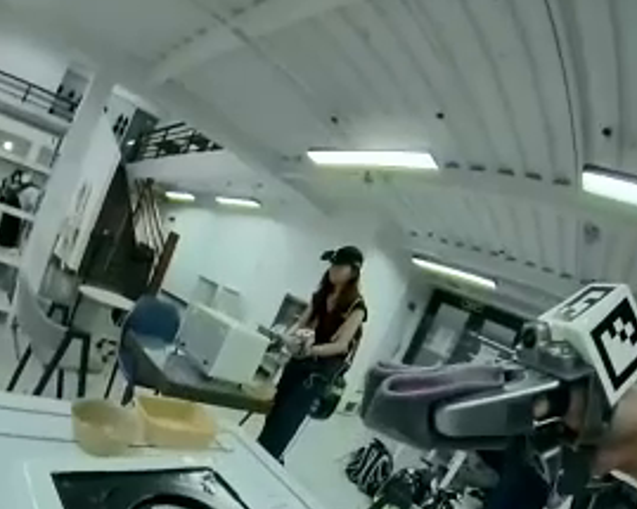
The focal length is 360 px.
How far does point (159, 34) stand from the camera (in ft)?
9.88

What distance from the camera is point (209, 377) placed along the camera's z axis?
157.0cm

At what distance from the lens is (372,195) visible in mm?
5287

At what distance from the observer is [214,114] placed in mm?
4320

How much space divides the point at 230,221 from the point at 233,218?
60 mm

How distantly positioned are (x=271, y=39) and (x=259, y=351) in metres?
2.46

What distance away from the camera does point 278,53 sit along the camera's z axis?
9.861 ft

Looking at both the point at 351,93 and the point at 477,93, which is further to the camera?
the point at 351,93

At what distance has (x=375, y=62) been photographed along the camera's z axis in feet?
9.15

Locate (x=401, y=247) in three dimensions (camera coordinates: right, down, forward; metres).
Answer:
(1.338, -0.131, 6.202)

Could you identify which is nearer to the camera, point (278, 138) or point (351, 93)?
point (351, 93)

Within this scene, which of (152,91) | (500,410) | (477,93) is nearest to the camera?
(500,410)

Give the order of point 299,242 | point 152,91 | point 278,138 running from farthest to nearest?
point 299,242 > point 278,138 > point 152,91

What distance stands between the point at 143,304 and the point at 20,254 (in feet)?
6.09

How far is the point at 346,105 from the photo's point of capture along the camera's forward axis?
3481 mm

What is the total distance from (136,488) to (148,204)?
7.25 metres

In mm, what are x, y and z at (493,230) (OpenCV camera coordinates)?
(2214, -359, 4793)

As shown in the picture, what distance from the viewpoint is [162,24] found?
9.412 feet

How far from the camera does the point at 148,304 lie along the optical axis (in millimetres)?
2035

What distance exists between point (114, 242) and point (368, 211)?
12.190ft

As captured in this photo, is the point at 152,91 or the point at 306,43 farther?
the point at 152,91

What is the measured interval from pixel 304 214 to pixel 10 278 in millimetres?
4432

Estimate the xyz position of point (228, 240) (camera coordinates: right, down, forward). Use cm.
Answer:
(-156.9, -29.1, 641.8)
